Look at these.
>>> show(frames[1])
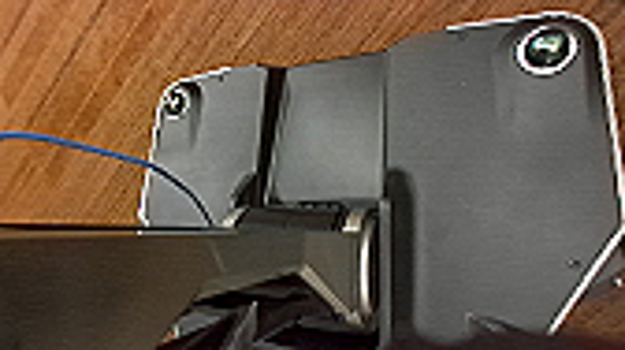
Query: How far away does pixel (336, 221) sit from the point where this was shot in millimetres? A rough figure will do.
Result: 347 mm
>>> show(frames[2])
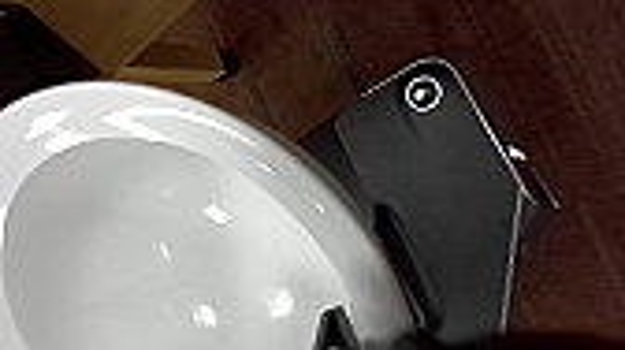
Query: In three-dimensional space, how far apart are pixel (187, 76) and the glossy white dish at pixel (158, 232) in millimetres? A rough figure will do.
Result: 831 mm
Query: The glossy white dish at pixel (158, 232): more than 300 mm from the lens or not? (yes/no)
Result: No
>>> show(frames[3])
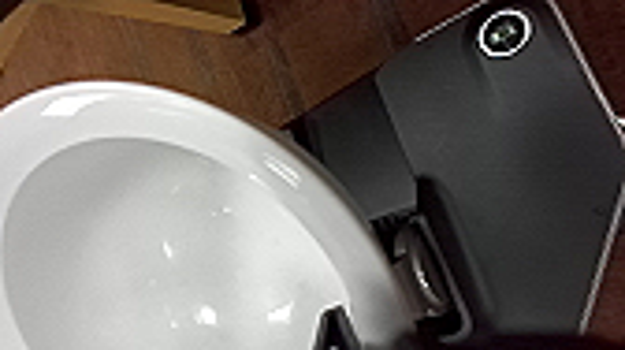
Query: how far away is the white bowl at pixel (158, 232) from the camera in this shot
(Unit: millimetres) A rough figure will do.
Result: 163 mm
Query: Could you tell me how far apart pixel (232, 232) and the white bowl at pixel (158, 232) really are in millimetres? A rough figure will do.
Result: 38 mm
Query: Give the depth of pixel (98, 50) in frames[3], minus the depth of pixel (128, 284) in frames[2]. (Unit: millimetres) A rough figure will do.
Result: 1291 mm
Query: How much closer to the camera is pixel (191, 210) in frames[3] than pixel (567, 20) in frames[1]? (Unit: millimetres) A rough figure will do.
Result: 208 mm
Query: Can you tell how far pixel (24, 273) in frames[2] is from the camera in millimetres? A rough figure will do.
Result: 160 mm
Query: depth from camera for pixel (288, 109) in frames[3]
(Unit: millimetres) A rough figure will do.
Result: 943 mm
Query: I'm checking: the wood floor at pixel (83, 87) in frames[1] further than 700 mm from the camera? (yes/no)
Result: Yes
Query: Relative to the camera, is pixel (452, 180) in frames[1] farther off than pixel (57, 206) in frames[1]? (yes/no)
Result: No
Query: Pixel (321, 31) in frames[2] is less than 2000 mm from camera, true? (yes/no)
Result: Yes
